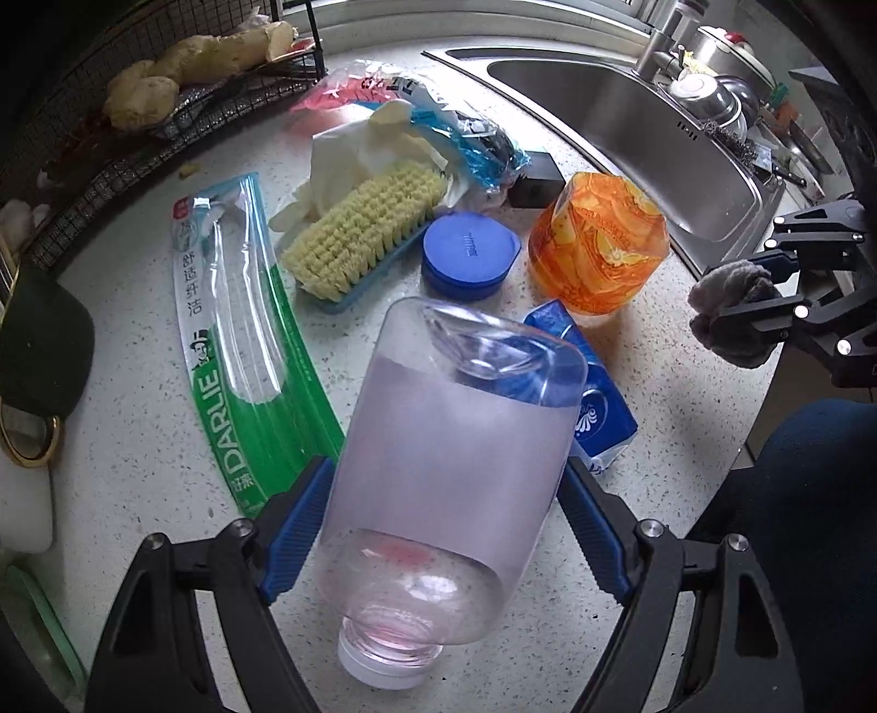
Tell me the width of the blue lid in the real world. No need to be exact.
4 centimeters
Next, the distance between the green toothbrush package at x=260, y=397 and the blue lid at x=470, y=251. No need to be exact.
11 centimeters
